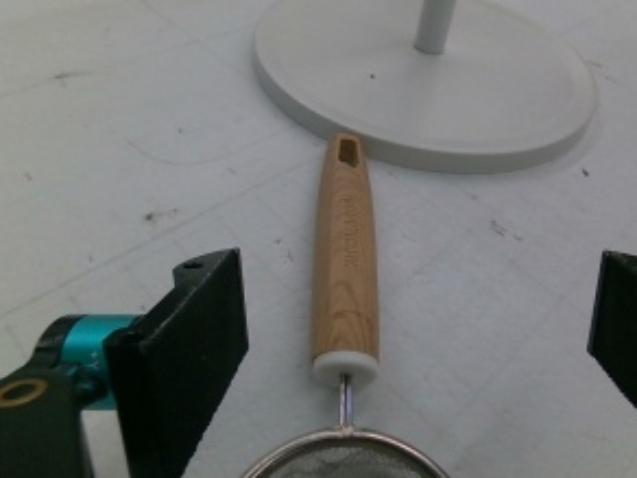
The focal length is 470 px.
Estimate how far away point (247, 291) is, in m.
0.17
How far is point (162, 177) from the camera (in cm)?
20.3
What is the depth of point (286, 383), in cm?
14.8
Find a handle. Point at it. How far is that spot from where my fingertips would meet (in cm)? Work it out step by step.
Where the fingertips would meet: at (416, 282), depth: about 11.2 cm
Handle: at (345, 304), depth: about 14.7 cm
Ahead = object depth - fingertip depth = 14.7 - 11.2 = 3.5 cm
Right of the fingertips: about -1.9 cm
Down from the fingertips: about 0.9 cm
Distance = sqrt(ahead^2 + right^2 + down^2) = sqrt(3.5^2 + (-1.9)^2 + 0.9^2) = 4.1 cm
